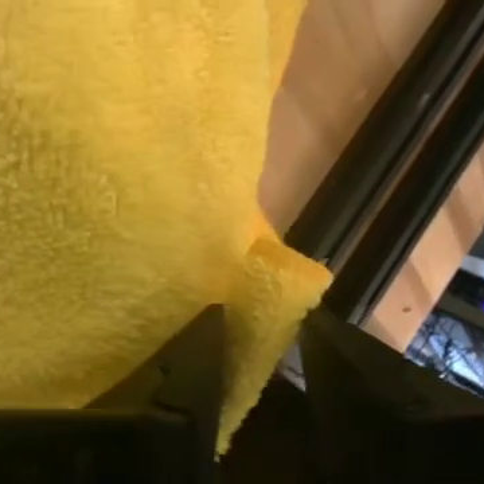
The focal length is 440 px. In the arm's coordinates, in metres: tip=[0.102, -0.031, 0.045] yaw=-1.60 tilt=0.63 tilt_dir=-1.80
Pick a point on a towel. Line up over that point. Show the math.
Towel: pixel (273, 296)
Spot straight below the gripper: (262, 319)
Gap right in the picture ≈ 0.001 m
Gap up in the picture ≈ 0.008 m
Picture right, in the arm's axes = (cos(yaw), sin(yaw)) = (cos(-1.60), sin(-1.60)) = (-0.029, -1.000)
Picture up, in the arm's axes = (-sin(yaw), cos(yaw)) = (1.000, -0.029)
Move = gap right * picture right + gap up * picture up = 0.001 * (-0.029, -1.000) + 0.008 * (1.000, -0.029) = (0.008, -0.001) m
New position = tip + move = (0.102, -0.031) + (0.008, -0.001) = (0.110, -0.032) m
Distance to move = sqrt(0.008^2 + (-0.001)^2) = 0.008 m
Lined up to begin with (within 0.02 m)? 0.008 < 0.02, so yes
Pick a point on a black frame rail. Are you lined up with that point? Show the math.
Black frame rail: pixel (394, 176)
Spot straight below the gripper: (262, 319)
Gap right in the picture ≈ 0.131 m
Gap up in the picture ≈ -0.003 m
Picture right, in the arm's axes = (cos(yaw), sin(yaw)) = (cos(-1.60), sin(-1.60)) = (-0.029, -1.000)
Picture up, in the arm's axes = (-sin(yaw), cos(yaw)) = (1.000, -0.029)
Move = gap right * picture right + gap up * picture up = 0.131 * (-0.029, -1.000) + (-0.003) * (1.000, -0.029) = (-0.007, -0.131) m
New position = tip + move = (0.102, -0.031) + (-0.007, -0.131) = (0.095, -0.162) m
Distance to move = sqrt((-0.007)^2 + (-0.131)^2) = 0.131 m
Lined up (within 0.02 m)? 0.131 >= 0.02, so no
